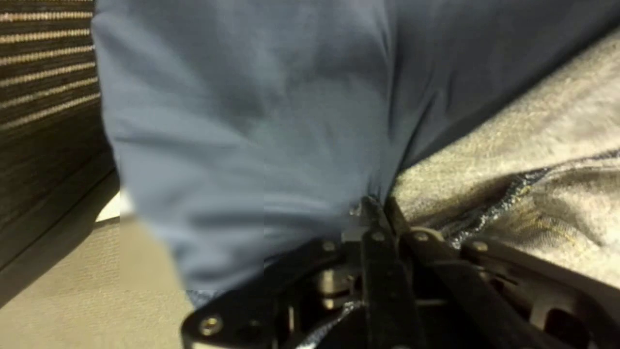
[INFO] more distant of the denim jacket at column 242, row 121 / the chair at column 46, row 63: The chair.
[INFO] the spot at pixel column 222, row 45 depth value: 15 centimetres.
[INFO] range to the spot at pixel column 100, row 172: 22 centimetres.
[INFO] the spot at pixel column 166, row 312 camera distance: 119 centimetres.
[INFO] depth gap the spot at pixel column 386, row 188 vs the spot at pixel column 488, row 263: 3 centimetres.
